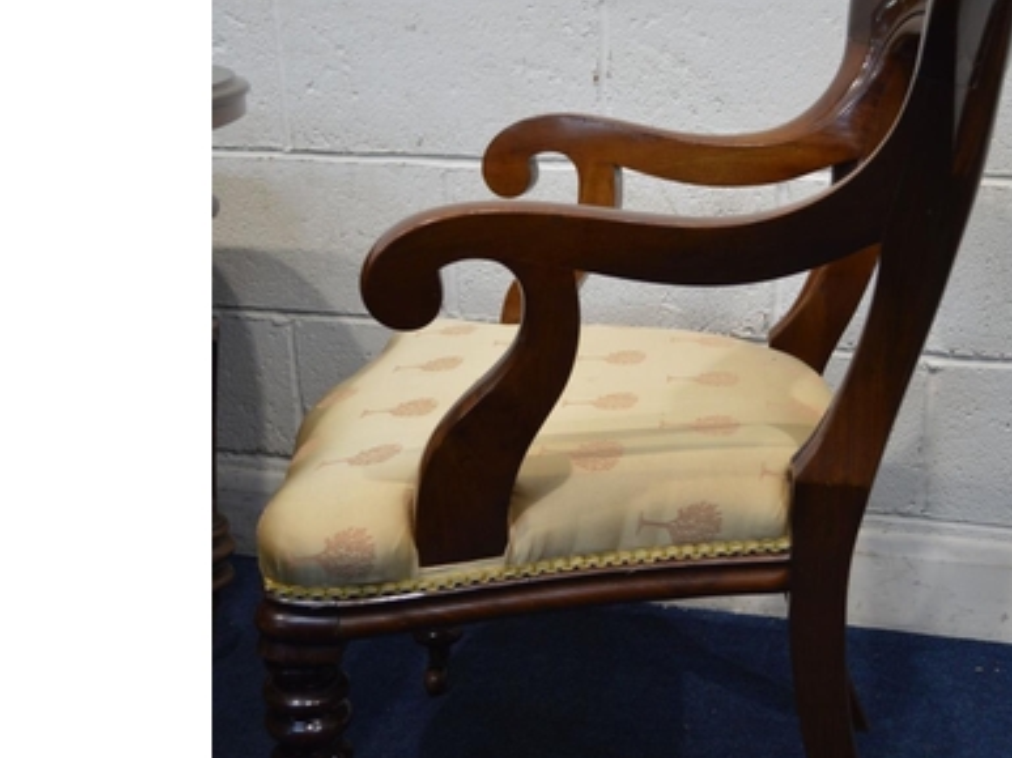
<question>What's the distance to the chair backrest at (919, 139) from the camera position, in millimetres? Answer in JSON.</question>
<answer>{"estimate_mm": 1545}</answer>
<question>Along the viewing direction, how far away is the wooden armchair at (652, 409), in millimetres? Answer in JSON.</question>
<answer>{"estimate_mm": 1795}</answer>
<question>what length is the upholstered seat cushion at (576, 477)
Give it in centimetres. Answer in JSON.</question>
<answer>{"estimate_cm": 51.1}</answer>
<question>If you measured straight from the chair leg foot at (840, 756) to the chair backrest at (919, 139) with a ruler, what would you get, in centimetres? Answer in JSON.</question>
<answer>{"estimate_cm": 61.5}</answer>
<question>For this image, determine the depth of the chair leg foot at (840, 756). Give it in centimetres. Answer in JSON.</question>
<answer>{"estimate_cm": 180.9}</answer>
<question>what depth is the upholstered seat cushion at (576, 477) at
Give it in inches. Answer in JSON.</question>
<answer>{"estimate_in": 66.3}</answer>
